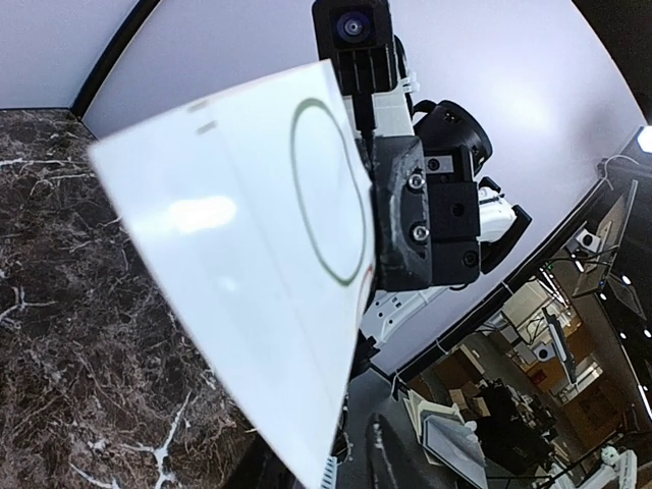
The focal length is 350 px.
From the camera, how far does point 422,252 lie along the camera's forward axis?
0.138 meters

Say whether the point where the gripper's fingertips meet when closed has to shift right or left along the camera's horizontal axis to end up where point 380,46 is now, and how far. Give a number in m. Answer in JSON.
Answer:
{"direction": "right", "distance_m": 0.027}

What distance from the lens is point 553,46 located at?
21.11 inches

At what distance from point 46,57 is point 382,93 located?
0.697m

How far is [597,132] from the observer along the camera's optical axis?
575mm

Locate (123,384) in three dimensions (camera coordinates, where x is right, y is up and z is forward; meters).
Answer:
(-0.212, -0.152, 0.322)

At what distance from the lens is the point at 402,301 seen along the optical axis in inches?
19.39

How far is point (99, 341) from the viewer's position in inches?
13.21

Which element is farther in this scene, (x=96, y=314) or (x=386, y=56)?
(x=96, y=314)

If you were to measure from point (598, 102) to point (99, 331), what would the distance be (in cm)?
99.4

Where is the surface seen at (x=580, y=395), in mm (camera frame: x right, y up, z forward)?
(3811, -2170, 3746)

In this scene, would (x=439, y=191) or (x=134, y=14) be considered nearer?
(x=439, y=191)

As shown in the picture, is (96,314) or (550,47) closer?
(96,314)

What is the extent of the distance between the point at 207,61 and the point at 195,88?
0.062 meters

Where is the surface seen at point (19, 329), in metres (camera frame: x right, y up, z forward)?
(-0.305, -0.086, 0.261)

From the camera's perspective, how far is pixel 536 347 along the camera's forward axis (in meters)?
0.728

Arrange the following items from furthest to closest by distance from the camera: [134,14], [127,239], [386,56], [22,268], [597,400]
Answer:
[597,400] > [134,14] > [127,239] > [22,268] > [386,56]

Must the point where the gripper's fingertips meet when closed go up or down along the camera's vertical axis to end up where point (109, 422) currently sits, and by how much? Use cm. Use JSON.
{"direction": "down", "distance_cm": 12.2}

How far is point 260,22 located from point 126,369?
65.3 cm

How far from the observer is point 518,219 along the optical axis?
0.421 metres

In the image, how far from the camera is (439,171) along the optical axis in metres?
0.166

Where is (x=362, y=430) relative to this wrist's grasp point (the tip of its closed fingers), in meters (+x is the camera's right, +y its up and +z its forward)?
(0.078, -0.277, 0.474)

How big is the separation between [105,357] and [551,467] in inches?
174.10

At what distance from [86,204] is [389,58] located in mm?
521

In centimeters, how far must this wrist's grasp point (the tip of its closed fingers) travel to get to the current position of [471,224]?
11.5

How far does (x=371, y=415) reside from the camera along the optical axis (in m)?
0.623

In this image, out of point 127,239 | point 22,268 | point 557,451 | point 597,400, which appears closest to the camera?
point 22,268
